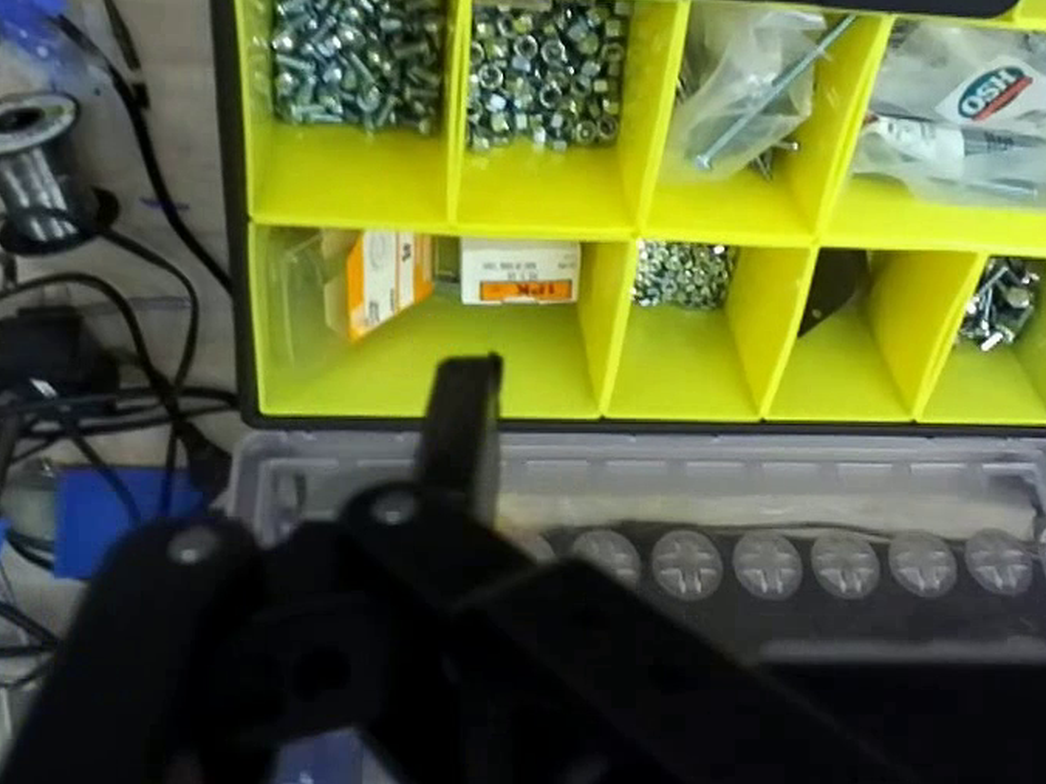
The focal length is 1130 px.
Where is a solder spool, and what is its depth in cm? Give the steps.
Location: (11, 136)
Opposite edges: (7, 101), (66, 249)
Apparent size = sqrt((66 - 7)^2 + (249 - 101)^2) = 159 px
Real size ≈ 7.0 cm
Distance from the camera = focal length * real size / apparent size = 1130 * 7.0 / 159 = 49.7 cm
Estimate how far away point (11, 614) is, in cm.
67.7
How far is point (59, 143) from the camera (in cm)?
50.0
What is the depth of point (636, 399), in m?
0.57
